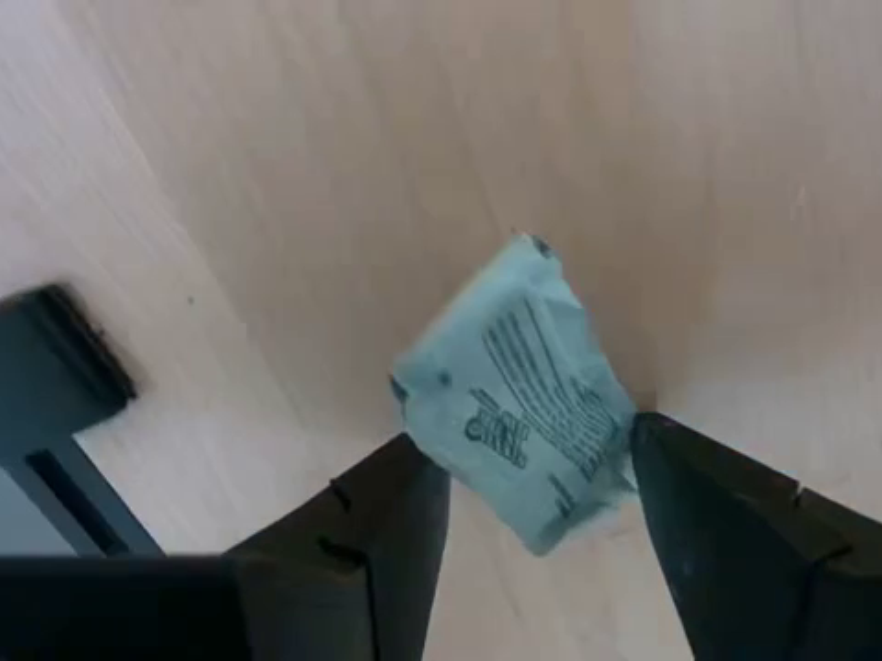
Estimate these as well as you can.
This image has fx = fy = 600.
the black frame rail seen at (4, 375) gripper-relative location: Left 91 millimetres; up 15 millimetres; back 6 millimetres
